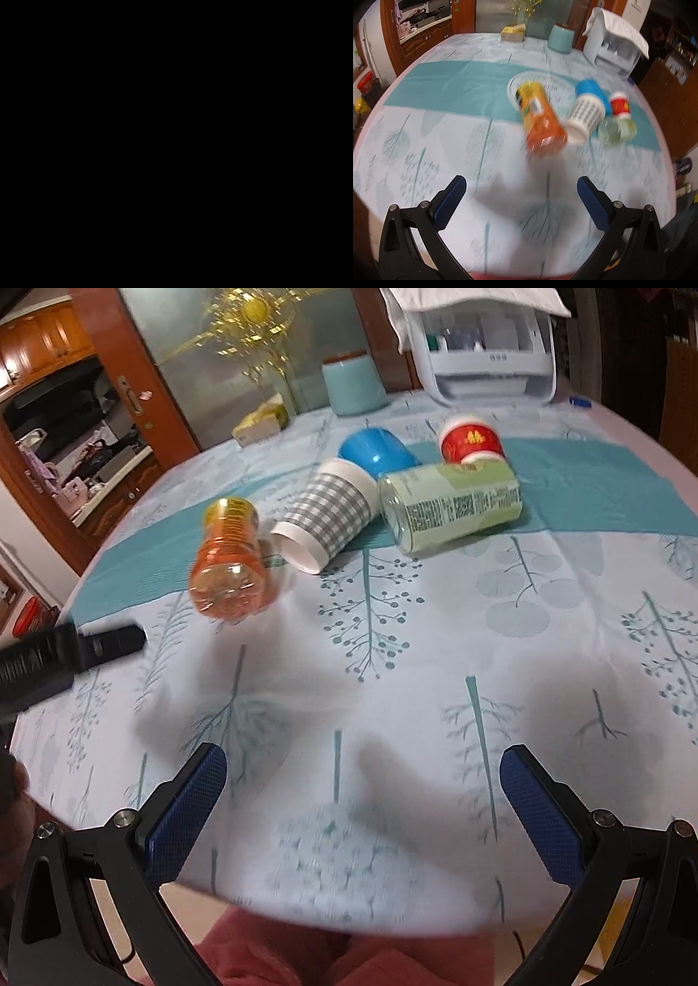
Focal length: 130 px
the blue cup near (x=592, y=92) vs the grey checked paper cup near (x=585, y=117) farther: The blue cup.
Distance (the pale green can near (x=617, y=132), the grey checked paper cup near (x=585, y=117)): 3.2 inches.
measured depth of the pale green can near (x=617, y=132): 8.8 inches.
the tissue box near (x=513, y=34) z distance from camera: 19.7 inches.
